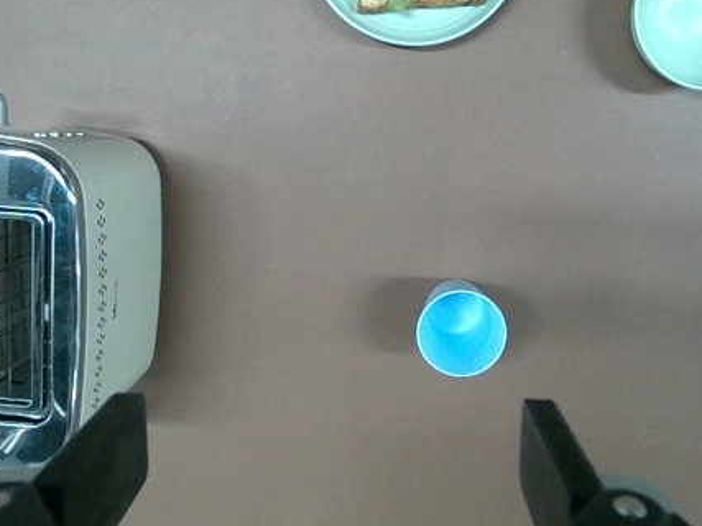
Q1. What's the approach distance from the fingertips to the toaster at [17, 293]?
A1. Around 32.7 centimeters

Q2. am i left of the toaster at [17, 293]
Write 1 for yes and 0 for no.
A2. 0

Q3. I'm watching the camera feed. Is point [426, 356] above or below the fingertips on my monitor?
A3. Above

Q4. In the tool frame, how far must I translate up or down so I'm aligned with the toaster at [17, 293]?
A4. Down 4.5 centimeters

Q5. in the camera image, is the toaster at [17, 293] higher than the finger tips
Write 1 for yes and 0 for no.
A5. 1

